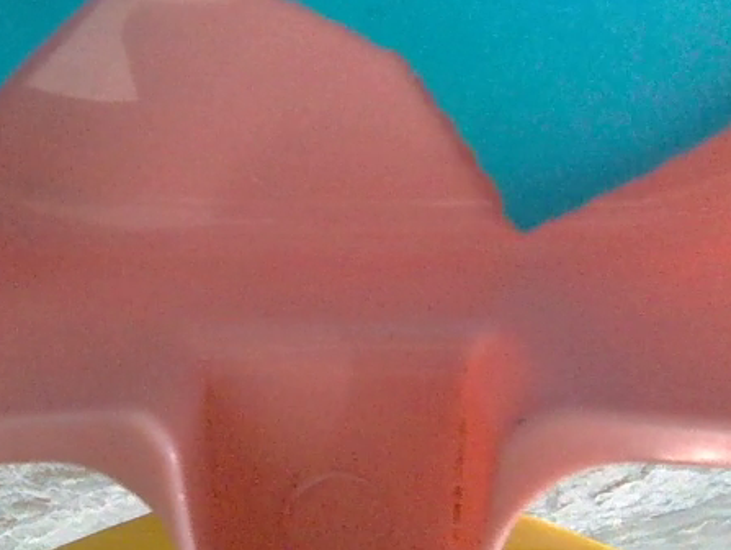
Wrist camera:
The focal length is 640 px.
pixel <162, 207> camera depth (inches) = 3
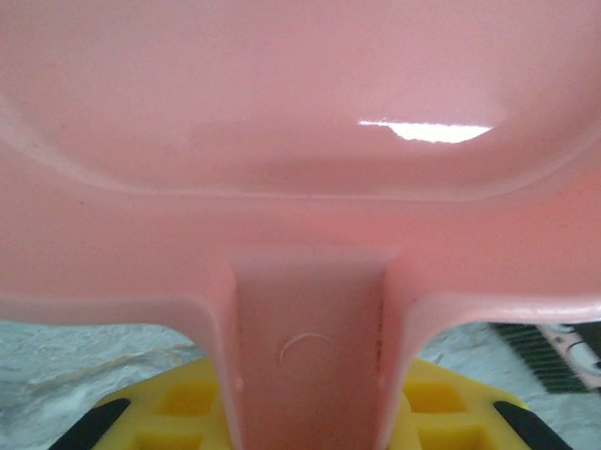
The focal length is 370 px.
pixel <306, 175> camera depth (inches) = 3
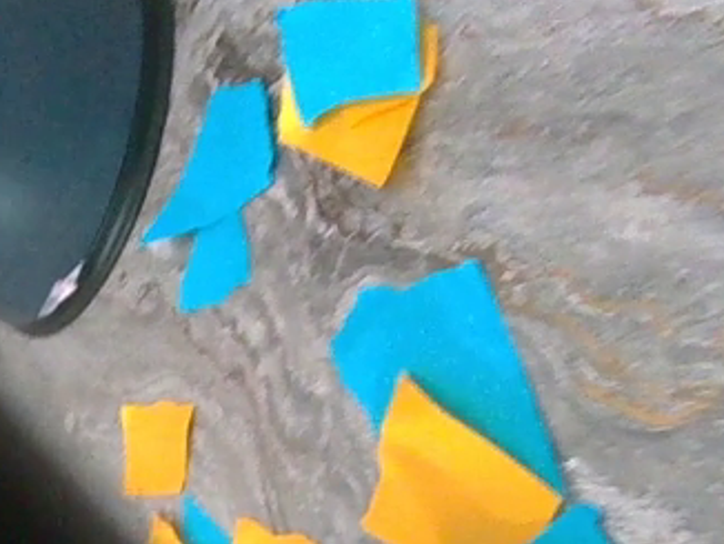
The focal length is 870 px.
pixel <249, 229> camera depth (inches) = 14
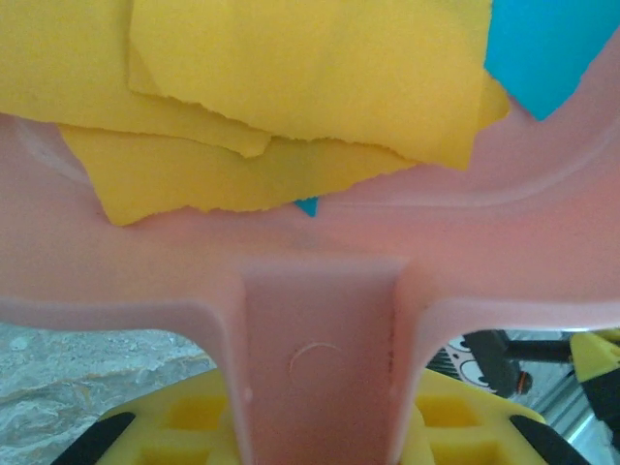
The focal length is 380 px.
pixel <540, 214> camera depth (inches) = 3
